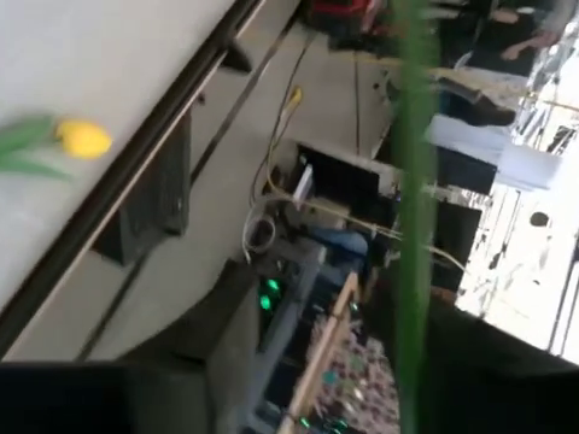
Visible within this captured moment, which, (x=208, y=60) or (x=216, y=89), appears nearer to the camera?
(x=208, y=60)

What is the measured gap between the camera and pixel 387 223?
121.54 inches

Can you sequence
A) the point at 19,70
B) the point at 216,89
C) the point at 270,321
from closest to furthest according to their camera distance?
1. the point at 19,70
2. the point at 216,89
3. the point at 270,321

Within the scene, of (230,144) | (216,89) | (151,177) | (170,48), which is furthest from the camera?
(230,144)

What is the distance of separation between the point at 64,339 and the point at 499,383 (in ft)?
6.210

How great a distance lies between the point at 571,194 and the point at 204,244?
340.4 centimetres

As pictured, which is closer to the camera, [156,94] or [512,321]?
[156,94]

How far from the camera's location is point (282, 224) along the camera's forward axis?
10.996ft

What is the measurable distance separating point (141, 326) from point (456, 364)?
2.277 metres

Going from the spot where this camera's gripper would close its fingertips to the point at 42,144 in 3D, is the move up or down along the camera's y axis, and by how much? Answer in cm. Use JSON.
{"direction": "up", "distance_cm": 8.5}

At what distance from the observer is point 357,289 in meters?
3.054

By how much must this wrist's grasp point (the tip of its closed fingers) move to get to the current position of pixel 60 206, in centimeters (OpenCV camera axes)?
(-23.9, -3.0, 27.5)

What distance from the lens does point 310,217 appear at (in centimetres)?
334.8

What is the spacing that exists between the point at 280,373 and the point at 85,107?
281.3 centimetres

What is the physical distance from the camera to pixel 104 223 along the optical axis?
0.425 meters

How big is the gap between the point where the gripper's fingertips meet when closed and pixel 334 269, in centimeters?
300.7

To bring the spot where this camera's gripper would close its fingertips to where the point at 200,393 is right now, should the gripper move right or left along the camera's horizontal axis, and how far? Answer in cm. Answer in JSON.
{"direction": "left", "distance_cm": 2.0}

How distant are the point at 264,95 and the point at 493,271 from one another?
2778 mm

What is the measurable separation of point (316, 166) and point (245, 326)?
3309 millimetres

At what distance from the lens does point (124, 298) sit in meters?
1.887

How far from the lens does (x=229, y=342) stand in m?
0.065

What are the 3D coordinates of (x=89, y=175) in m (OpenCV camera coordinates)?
(-0.211, -0.044, 0.404)

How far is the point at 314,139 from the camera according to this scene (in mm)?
3598

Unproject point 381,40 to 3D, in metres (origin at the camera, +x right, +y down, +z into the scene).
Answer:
(0.701, -1.347, 2.972)

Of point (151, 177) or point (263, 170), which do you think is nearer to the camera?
point (151, 177)

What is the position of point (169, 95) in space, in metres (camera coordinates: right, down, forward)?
(-0.143, -0.145, 0.460)

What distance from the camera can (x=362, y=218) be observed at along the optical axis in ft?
10.495
